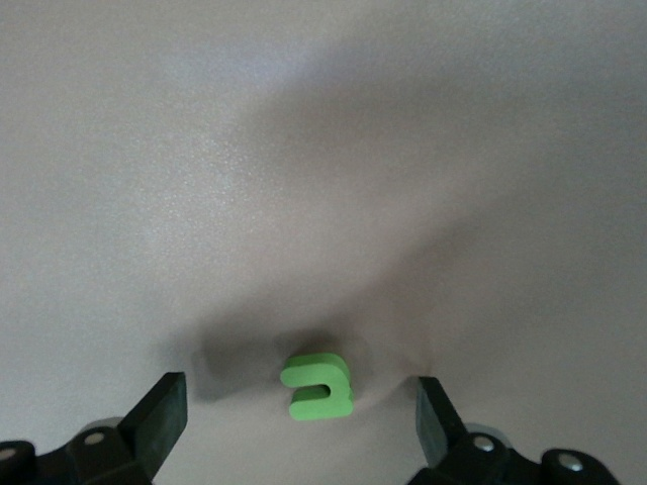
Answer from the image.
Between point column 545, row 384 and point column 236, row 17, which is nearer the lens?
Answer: point column 236, row 17
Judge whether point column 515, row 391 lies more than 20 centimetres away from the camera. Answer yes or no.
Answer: no
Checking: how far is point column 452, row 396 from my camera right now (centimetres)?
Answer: 14.3 centimetres
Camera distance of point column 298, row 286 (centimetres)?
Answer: 13.7 centimetres
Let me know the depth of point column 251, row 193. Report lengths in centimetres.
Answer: 13.0 centimetres
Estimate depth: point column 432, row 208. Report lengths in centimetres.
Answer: 12.7 centimetres
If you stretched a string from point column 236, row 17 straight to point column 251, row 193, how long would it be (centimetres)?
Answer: 5.3 centimetres
